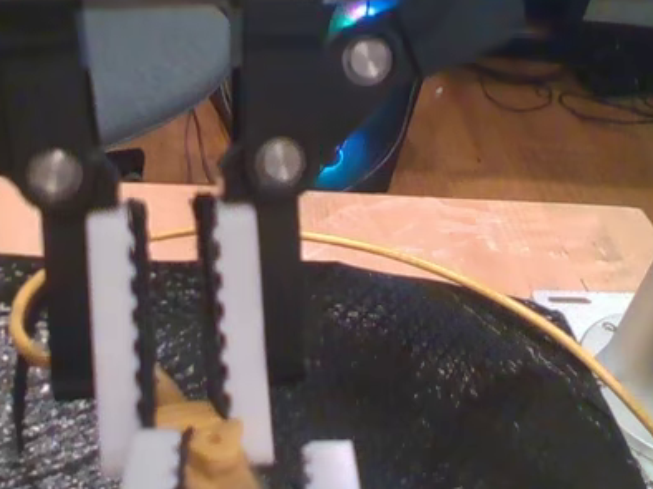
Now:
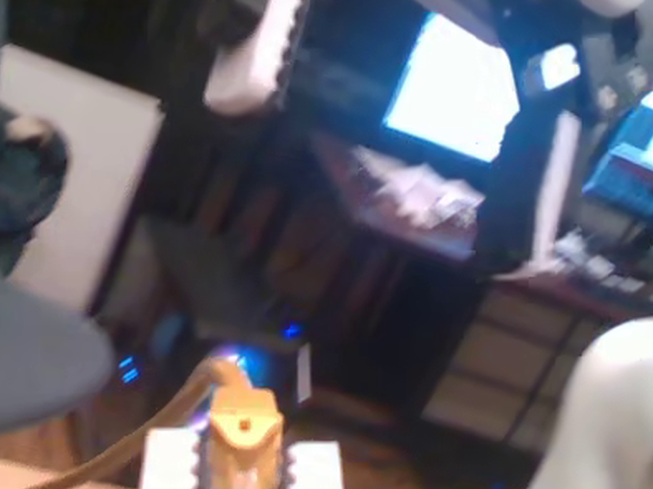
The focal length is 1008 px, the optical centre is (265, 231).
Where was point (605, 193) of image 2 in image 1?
out of view
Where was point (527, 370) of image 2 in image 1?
out of view
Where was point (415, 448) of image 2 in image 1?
[578, 56]
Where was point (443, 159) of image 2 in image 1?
out of view
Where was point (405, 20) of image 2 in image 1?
out of view
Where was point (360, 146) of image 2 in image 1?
out of view
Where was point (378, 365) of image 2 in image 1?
out of view
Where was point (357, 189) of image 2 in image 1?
out of view
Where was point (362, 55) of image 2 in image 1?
out of view
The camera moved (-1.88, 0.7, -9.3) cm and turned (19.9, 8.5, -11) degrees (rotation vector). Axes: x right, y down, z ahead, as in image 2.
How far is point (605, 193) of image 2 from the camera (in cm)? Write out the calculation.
Same point in image 1: out of view, so can't triangulate
Depth ≈ 248.5 cm
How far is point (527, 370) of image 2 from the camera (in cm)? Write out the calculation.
Same point in image 1: out of view, so can't triangulate
Depth ≈ 280.5 cm
